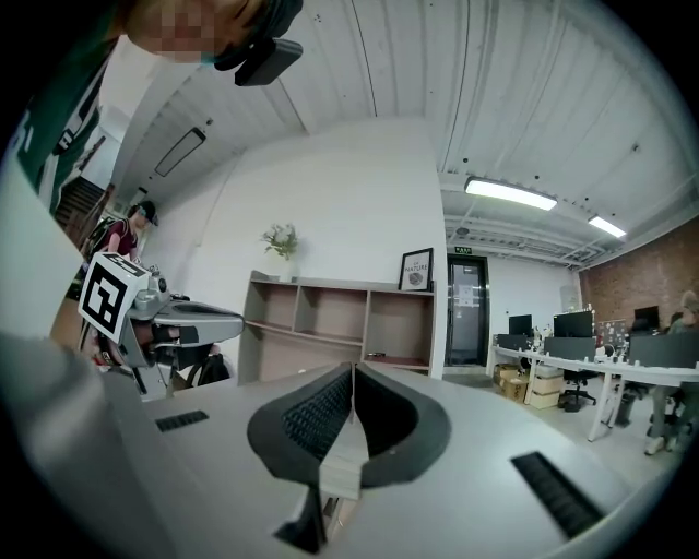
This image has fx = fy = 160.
Query: Tell me the distance between the camera and the wooden wall shelf at [340, 323].
Result: 0.803 m.
Query: Camera-wise, point [377, 210] or point [438, 276], which is closer?
Result: Point [438, 276].
Query: How far away does point [457, 321] sit from the point where this was shot?
Result: 3.207 m.
Query: Which one is more in the foreground, point [305, 167] or point [465, 175]?
Result: Point [305, 167].
Query: How far does point [377, 210] sit from point [305, 167]?
Result: 0.756 m.
Query: Find the real distance, not the image one, between point [465, 175] and the wooden wall shelf at [340, 323].
Result: 2.326 m.
